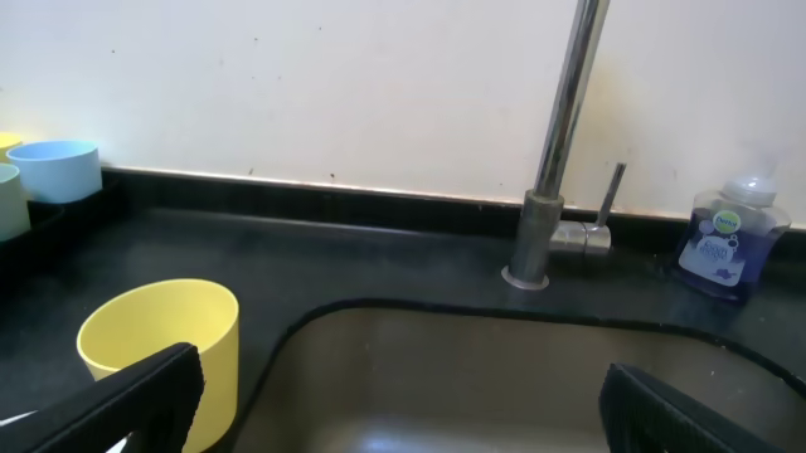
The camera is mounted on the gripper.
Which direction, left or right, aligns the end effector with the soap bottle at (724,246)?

Right

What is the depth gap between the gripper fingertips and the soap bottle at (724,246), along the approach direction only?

264 millimeters

